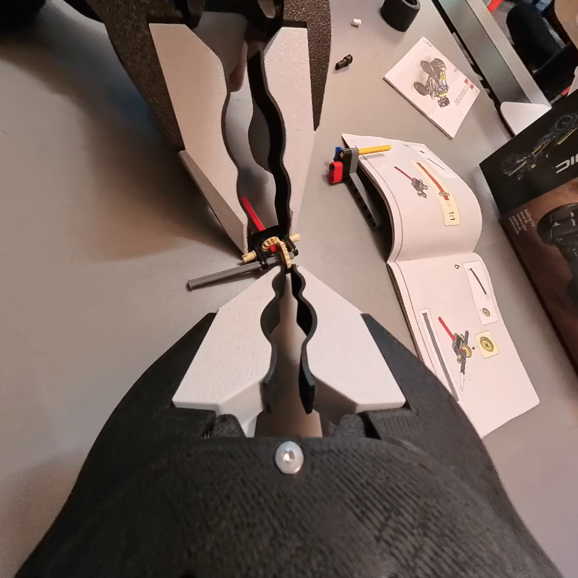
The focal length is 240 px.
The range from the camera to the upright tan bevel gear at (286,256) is 14.3 cm.
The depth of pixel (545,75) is 55.9 cm.
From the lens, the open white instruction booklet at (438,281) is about 19.9 cm away.
